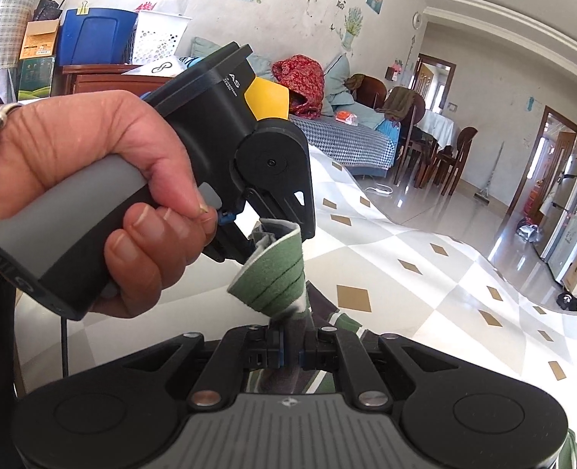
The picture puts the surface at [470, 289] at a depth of 0.45 m.
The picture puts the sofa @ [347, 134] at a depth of 1.61 m.
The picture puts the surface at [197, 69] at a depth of 0.12 m.
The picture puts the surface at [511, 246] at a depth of 2.15 m.
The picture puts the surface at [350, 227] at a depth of 0.49 m.
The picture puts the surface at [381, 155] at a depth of 2.03 m.
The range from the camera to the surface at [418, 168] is 2.55 m.
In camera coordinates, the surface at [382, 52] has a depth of 2.59 m.
